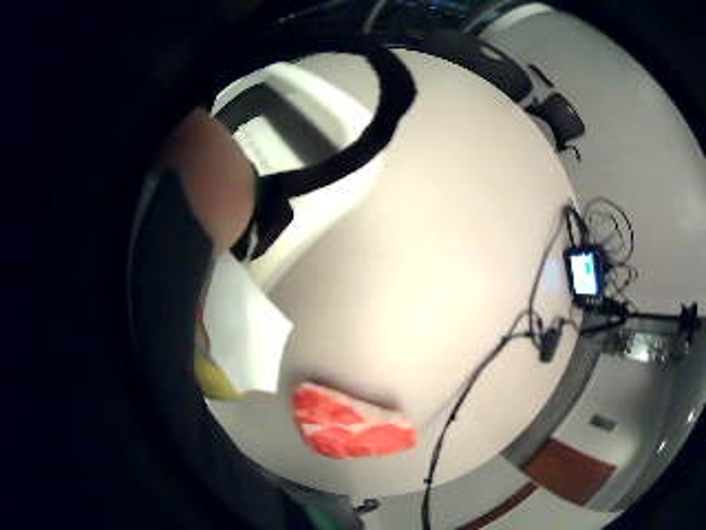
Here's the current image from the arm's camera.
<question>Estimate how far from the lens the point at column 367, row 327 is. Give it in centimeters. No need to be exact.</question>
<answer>20 cm.</answer>
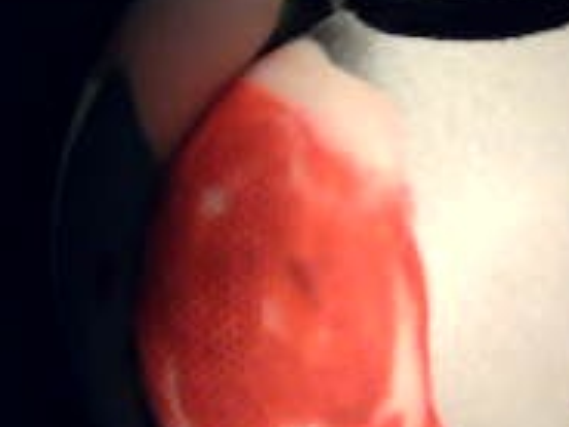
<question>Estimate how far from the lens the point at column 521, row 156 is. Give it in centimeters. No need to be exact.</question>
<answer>5 cm.</answer>
